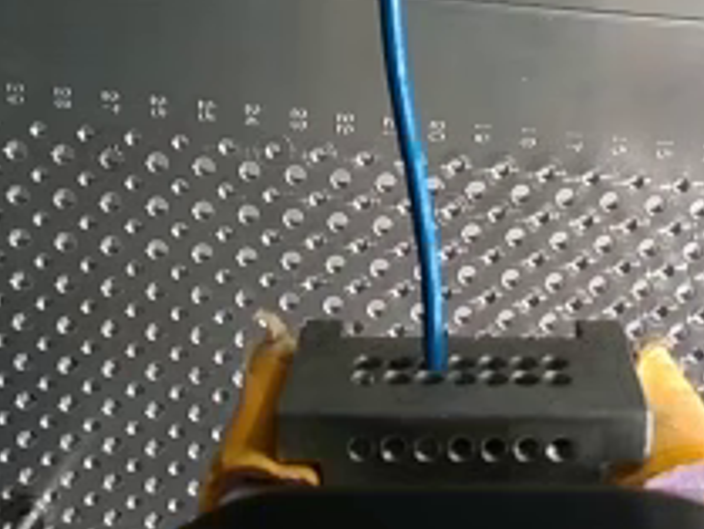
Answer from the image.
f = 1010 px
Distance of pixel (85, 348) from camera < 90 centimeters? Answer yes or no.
yes
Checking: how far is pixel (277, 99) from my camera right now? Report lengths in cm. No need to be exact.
44
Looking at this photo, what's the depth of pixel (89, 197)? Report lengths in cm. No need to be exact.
46
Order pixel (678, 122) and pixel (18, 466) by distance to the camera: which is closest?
pixel (678, 122)
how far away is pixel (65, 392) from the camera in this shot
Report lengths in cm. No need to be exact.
49
